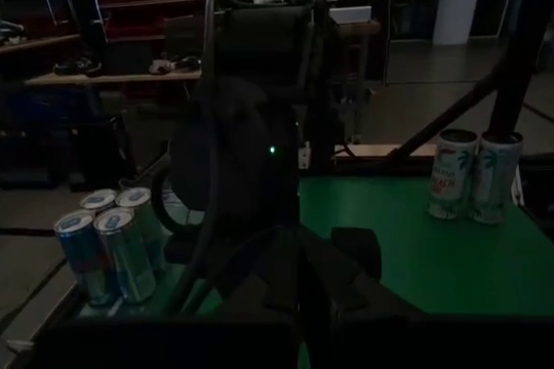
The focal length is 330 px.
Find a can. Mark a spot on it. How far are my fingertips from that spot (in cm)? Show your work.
Where the fingertips would meet: pixel (291, 245), depth ≈ 11.0 cm
Can: pixel (458, 141), depth ≈ 52.8 cm
Forward = object depth - fingertip depth = 52.8 - 11.0 = 41.8 cm
Right of the fingertips ≈ 30.6 cm
Down from the fingertips ≈ -9.2 cm
Distance = √(forward² + right² + down²) = √(41.8² + 30.6² + (-9.2)²) = 52.6 cm
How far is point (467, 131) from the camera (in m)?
0.550
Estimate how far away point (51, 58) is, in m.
3.039
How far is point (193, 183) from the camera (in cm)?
19.2
